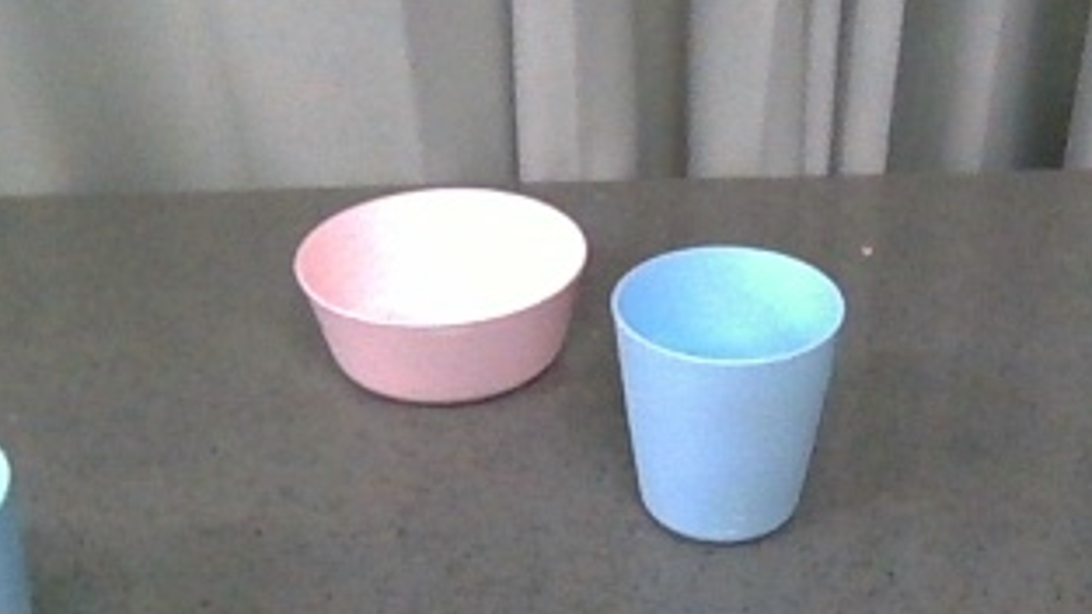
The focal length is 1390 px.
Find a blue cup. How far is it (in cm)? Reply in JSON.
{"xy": [723, 326], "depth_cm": 50.6}
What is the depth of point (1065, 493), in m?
0.510
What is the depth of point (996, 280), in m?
0.647
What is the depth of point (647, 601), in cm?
46.4
